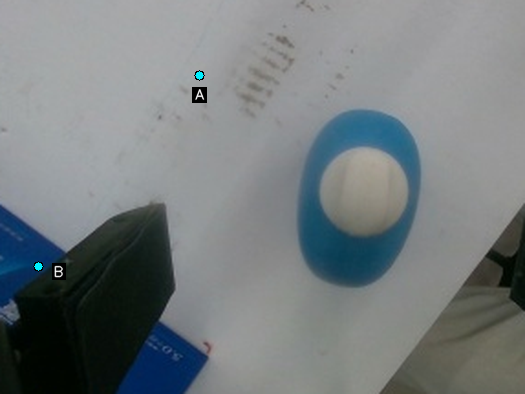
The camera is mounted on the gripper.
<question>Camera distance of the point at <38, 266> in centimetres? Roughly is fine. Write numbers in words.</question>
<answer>thirty-four centimetres</answer>
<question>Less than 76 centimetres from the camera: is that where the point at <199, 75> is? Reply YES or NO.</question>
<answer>YES</answer>
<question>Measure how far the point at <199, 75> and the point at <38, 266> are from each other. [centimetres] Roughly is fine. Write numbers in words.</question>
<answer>twenty centimetres</answer>
